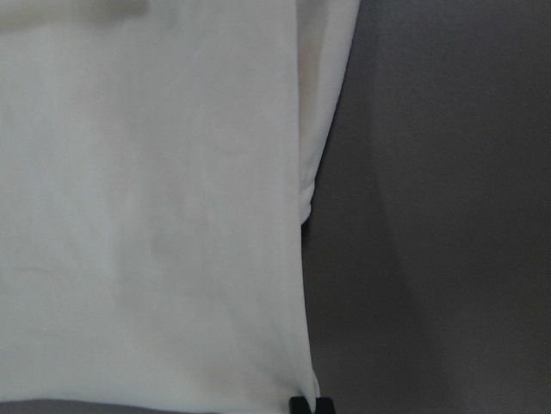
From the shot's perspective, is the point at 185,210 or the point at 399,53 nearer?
the point at 399,53

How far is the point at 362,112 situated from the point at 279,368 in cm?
11.7

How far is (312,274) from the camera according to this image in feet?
0.593

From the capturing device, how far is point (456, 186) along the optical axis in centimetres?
16.5

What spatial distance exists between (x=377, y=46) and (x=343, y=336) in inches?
5.00

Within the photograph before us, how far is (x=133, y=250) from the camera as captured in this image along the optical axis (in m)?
0.190

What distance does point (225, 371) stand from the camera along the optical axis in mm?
187

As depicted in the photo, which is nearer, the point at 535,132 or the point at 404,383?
the point at 535,132

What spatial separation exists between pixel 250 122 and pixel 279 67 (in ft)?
0.086

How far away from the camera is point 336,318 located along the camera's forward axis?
0.593ft

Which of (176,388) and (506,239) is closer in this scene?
(506,239)

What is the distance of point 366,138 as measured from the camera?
170mm

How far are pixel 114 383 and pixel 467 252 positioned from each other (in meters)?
0.178

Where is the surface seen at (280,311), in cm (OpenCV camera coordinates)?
(0.2, 4.6, 17.2)

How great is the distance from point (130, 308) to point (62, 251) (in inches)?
1.73

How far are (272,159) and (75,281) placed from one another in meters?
0.114

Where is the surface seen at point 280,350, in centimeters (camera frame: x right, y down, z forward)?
(0.2, 6.3, 17.4)

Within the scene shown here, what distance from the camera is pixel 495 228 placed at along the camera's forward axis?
0.537ft

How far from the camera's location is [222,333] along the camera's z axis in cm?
18.6

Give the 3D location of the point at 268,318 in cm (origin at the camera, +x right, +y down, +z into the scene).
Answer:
(-0.4, 5.0, 17.5)

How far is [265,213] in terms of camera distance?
0.579ft
